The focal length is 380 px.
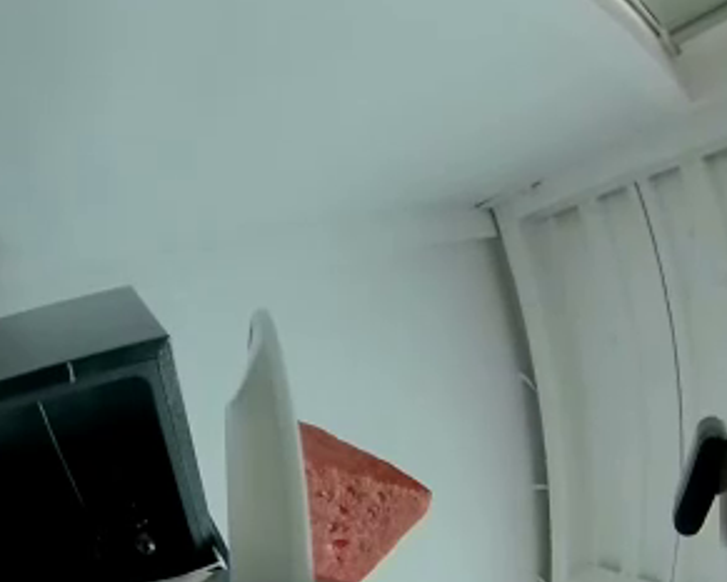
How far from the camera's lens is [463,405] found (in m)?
1.57

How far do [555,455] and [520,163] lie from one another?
129.6 centimetres

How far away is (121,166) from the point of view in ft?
2.02

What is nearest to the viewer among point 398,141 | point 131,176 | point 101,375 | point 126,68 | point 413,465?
point 101,375

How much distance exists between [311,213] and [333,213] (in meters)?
0.10

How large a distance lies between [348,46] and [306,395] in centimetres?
96.4

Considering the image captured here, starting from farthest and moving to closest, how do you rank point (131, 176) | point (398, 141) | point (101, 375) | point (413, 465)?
point (413, 465), point (398, 141), point (131, 176), point (101, 375)

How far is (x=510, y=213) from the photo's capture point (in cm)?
181.6

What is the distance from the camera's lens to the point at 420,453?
1.40 m

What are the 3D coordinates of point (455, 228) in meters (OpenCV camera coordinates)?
(0.403, -0.274, 1.732)

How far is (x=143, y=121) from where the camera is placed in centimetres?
54.3

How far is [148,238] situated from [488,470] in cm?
162.9

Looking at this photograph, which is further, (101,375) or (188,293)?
(188,293)

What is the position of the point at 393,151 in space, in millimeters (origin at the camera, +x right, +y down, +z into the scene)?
(86, -364, 1021)

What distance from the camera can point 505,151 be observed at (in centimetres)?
124.3

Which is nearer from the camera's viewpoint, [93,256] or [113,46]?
[113,46]

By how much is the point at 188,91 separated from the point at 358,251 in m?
0.94

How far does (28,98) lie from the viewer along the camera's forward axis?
37.3 centimetres

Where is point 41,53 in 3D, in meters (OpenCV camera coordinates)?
(-0.355, -0.321, 0.331)

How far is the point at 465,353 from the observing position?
1.64m

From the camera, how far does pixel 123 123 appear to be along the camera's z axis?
524mm

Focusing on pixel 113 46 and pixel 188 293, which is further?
pixel 188 293

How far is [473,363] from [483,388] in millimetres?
123
